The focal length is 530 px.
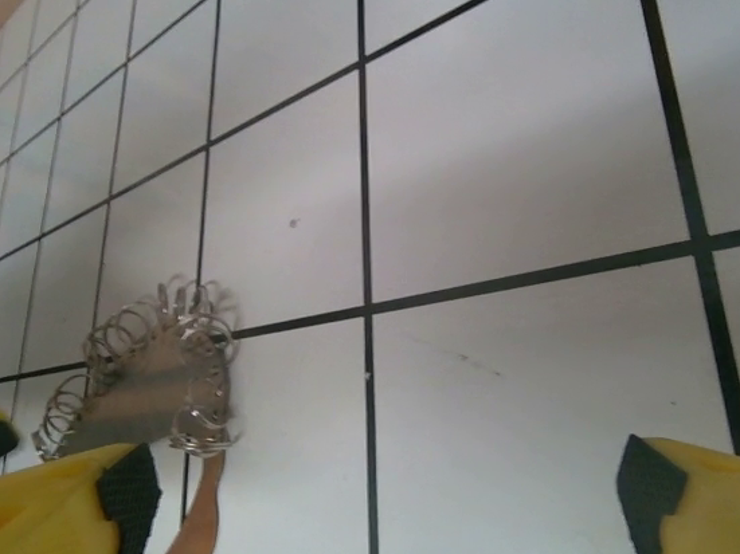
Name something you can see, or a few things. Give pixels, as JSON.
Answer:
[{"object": "keyring", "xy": [148, 376]}]

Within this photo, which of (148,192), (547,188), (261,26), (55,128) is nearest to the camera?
(547,188)

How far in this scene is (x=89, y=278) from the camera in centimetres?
32.0

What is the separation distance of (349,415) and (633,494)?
0.103 metres

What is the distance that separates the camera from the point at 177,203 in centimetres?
27.3

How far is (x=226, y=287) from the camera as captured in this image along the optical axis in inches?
9.20

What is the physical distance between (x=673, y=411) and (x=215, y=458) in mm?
166

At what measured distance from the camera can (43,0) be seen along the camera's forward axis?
0.507 metres

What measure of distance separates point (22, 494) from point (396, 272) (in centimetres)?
12.3

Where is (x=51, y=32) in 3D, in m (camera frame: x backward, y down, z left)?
(-0.472, -0.219, 0.285)

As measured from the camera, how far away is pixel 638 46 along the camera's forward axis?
0.141 meters

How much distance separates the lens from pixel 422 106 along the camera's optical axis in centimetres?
18.5

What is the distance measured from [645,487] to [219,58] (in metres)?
0.275

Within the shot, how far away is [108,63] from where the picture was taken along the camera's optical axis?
37.4 cm

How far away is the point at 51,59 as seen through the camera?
1.495 ft

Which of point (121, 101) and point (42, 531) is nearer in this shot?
point (42, 531)

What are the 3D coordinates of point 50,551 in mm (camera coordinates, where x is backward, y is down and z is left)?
(-66, 34, 40)
